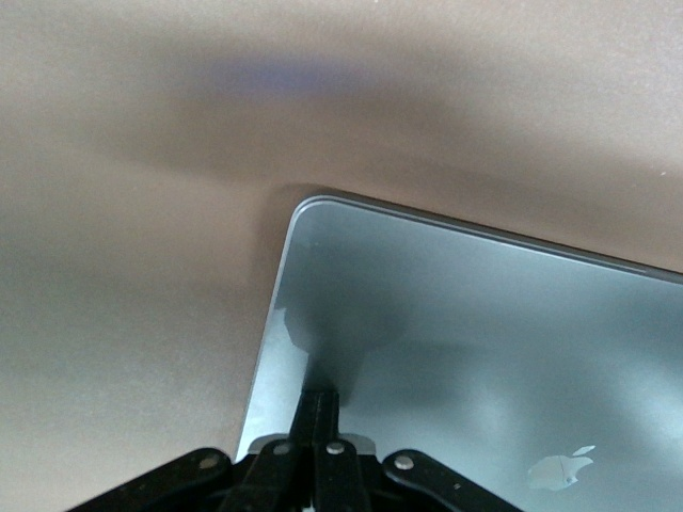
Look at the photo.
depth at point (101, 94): 106 mm
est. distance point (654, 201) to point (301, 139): 119 mm
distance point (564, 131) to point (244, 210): 99 mm
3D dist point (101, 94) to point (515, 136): 115 mm
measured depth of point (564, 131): 122 mm
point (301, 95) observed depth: 111 mm
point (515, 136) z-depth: 122 mm
